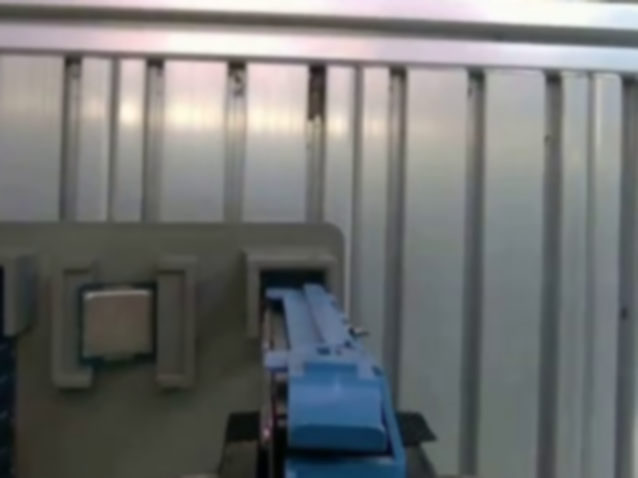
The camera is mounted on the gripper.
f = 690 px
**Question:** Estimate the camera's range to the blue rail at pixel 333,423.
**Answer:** 12.7 cm.

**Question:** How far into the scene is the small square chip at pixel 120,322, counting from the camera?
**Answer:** 31.3 cm.

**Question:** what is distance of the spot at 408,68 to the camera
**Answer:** 34.1 cm.

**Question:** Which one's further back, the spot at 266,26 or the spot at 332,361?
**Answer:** The spot at 266,26.

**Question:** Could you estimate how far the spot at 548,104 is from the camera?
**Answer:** 35.4 cm.

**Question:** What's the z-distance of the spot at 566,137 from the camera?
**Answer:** 35.2 cm.

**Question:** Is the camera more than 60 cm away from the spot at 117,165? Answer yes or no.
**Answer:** No.

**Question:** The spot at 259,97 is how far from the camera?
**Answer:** 33.4 cm.

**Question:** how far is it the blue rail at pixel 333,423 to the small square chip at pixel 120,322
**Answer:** 20.8 cm.

